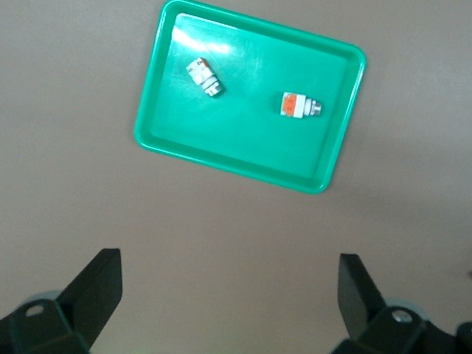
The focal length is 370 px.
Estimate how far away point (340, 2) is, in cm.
59.7
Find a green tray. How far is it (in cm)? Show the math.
Pixel: (235, 131)
Opposite edges: (148, 69), (347, 123)
Apparent span = √((347 - 148)² + (123 - 69)²) = 206 px
Real span ≈ 33.7 cm
Depth = focal length × real span / apparent span = 370 × 33.7 / 206 = 60.5 cm
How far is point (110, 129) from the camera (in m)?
0.64
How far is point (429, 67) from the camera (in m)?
0.61
